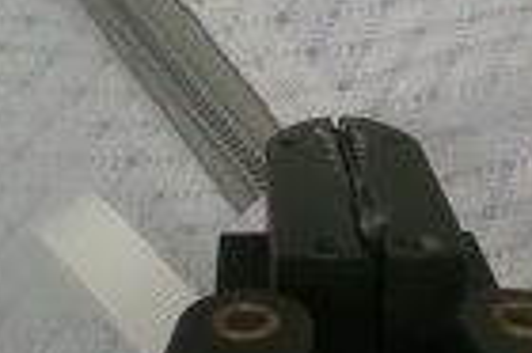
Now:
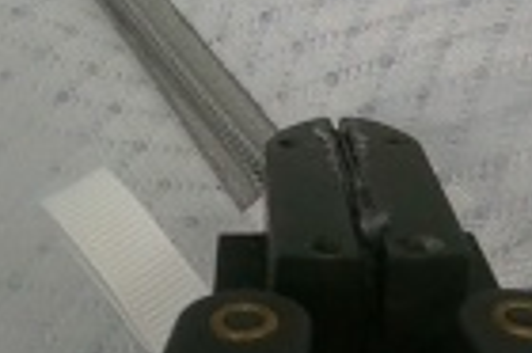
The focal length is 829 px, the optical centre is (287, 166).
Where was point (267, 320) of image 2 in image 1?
on the gripper
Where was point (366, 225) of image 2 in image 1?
on the gripper
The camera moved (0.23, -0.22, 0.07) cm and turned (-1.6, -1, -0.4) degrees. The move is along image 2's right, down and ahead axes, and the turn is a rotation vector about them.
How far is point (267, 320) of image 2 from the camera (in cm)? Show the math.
In image 1: it moves with the camera, so can't triangulate
Depth by eye ≈ 6.9 cm
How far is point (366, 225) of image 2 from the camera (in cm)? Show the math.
In image 1: it moves with the camera, so can't triangulate
Depth by eye ≈ 7.9 cm
